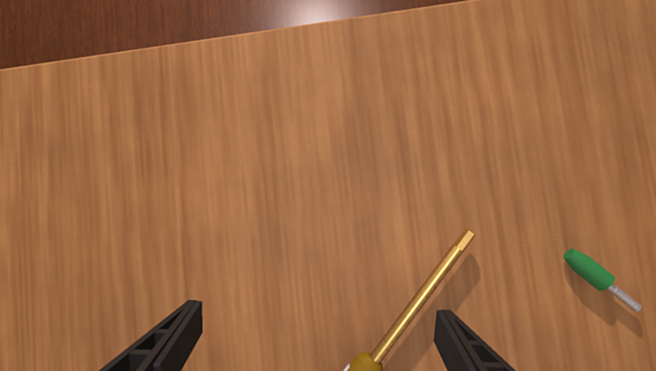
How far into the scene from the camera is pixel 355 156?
0.193 m

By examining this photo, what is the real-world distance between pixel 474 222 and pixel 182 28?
1.218 m

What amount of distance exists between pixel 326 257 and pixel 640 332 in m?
0.151

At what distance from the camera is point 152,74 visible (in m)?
0.205

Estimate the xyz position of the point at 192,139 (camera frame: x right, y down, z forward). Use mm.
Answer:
(-73, -25, 201)

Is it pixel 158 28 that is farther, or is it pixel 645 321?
pixel 158 28

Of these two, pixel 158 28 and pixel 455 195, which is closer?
pixel 455 195

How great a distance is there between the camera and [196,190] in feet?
0.650

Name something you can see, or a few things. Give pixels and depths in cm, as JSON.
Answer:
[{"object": "screwdriver", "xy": [412, 308], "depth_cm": 17.4}, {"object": "plug", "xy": [597, 276], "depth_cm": 17.0}]

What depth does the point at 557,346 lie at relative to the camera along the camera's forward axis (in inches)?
7.00

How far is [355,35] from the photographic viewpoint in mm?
198

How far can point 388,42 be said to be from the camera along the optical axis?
0.645ft

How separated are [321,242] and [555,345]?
0.398 feet

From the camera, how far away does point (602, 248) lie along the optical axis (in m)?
0.180

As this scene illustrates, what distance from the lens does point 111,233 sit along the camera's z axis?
20.0cm

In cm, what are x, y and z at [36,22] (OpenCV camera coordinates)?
(-93.4, -52.2, 120.5)

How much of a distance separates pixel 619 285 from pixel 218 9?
124.0 centimetres
